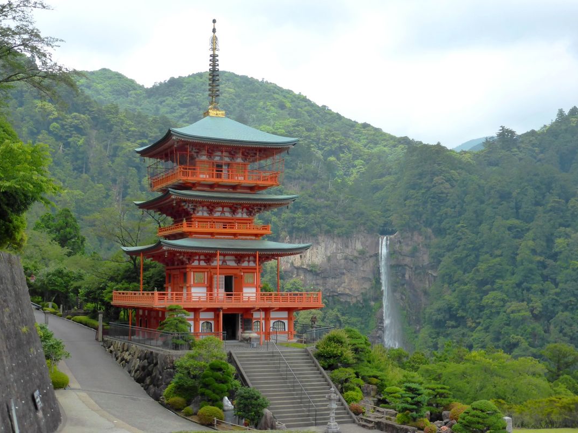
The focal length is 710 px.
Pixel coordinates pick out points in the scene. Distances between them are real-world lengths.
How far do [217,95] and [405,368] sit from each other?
1883 cm

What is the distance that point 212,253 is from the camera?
34.2 meters

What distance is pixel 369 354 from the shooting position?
32.2m

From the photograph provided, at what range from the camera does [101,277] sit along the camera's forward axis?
45.4 metres

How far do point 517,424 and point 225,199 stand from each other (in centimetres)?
1706

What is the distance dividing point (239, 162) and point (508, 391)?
18088 mm

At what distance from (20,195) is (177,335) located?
10.5 m

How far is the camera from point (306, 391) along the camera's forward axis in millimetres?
28652

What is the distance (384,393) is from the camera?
29.3 meters

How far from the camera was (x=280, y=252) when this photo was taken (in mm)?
35529

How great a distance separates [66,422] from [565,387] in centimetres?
3040

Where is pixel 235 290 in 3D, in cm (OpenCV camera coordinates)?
(-273, 379, 3584)

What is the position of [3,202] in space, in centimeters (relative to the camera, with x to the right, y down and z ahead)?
(-911, -44, 2239)

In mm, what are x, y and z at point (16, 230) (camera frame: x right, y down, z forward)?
(-9937, 523, 25594)

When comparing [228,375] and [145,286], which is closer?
[228,375]

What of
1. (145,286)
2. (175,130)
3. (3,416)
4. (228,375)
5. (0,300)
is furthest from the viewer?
(145,286)

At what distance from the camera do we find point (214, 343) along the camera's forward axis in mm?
28994

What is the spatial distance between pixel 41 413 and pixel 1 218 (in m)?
7.43

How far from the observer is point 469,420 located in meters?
23.8

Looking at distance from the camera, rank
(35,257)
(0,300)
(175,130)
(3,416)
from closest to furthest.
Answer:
(3,416) < (0,300) < (175,130) < (35,257)

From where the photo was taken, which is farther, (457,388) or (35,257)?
(35,257)

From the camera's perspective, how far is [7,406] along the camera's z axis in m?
17.5

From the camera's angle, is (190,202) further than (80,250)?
No
